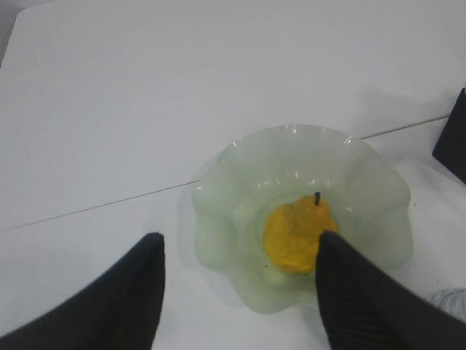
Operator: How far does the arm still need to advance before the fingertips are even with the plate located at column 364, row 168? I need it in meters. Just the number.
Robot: 0.263
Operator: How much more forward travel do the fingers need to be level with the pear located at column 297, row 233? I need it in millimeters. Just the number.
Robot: 180
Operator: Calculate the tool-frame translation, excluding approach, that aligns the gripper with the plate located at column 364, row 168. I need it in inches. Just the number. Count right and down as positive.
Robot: [+5.4, +2.8]
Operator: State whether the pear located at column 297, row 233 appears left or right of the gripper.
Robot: right
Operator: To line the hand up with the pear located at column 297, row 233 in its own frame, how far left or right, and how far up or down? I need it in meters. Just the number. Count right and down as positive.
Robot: [+0.055, +0.103]
